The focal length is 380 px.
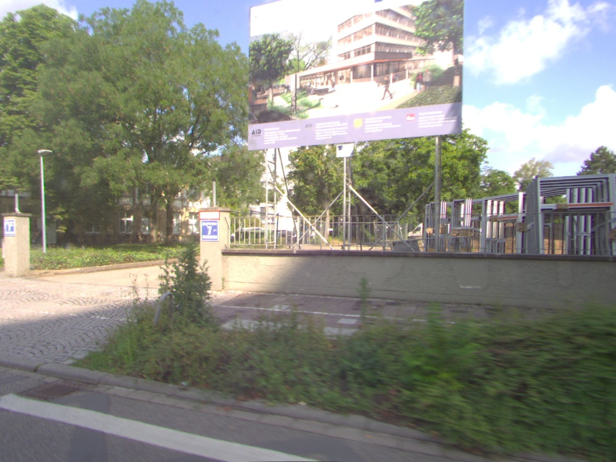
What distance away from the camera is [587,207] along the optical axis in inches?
312

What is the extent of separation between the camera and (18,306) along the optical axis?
8091 millimetres

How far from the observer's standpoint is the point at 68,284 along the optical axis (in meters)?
10.8

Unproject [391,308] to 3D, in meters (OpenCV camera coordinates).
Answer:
(1.63, 1.46, 7.45)

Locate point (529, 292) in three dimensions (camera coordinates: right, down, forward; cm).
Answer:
(409, 110, 711)

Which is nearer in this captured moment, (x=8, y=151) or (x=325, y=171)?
(x=8, y=151)

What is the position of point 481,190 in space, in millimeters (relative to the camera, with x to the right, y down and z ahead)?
(35374, -7946, 78536)

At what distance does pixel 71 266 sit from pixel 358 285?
10.5m

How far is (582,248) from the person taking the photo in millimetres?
8584

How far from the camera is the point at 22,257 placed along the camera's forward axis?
12.1m

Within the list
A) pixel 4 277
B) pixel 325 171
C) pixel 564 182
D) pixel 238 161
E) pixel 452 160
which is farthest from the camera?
pixel 325 171

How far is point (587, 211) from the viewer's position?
797cm

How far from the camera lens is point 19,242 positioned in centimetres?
1205

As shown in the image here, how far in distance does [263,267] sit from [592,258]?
643 cm

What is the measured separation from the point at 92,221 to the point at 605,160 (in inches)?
3570

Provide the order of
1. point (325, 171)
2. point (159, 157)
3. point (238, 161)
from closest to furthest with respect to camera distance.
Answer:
point (159, 157)
point (238, 161)
point (325, 171)

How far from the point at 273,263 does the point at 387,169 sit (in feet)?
132

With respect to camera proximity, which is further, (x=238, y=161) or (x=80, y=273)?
(x=238, y=161)

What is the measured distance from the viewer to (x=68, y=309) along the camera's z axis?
7.72 meters

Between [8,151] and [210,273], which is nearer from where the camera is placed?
[210,273]

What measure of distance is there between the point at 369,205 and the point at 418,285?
4151cm

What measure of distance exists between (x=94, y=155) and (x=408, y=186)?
2443 cm

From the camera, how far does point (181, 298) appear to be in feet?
18.7
